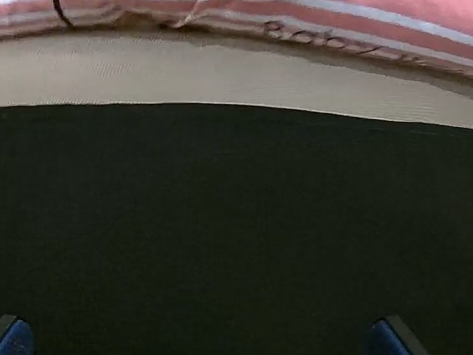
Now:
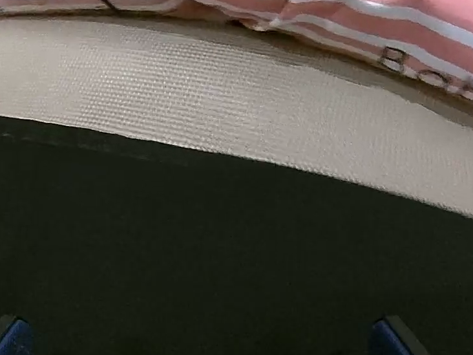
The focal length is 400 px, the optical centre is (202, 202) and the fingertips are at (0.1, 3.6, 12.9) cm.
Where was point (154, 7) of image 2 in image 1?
[103, 20]
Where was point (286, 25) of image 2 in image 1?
[197, 19]
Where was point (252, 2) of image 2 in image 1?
[172, 6]
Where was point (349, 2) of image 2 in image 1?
out of view
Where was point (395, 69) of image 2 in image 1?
[276, 35]
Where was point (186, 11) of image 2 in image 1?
[126, 21]
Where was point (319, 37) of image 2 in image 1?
[221, 23]
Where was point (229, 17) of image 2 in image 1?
[156, 21]
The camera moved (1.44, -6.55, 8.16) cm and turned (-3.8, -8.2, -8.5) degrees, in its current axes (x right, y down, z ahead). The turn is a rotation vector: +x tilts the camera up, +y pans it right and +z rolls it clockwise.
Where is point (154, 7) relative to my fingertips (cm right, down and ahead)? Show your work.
Match in image 1: (103, 20)
Lens distortion: too large to triangulate
Depth by eye ≈ 23.8 cm
Right of the camera ≈ -3.1 cm
Down from the camera ≈ -12.8 cm
From the fingertips = (right, down, depth) − fingertips = (-3.1, -12.8, 23.8) − (0.1, 3.6, 12.9) = (-3.2, -16.4, 10.9) cm
Would the fingertips close on that exact spot? no
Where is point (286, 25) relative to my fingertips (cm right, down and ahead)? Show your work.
Match in image 1: (197, 19)
Lens distortion: too large to triangulate
Depth by eye ≈ 20.5 cm
Right of the camera ≈ 4.7 cm
Down from the camera ≈ -9.9 cm
From the fingertips = (right, down, depth) − fingertips = (4.7, -9.9, 20.5) − (0.1, 3.6, 12.9) = (4.6, -13.5, 7.6) cm
Would the fingertips close on that exact spot? no
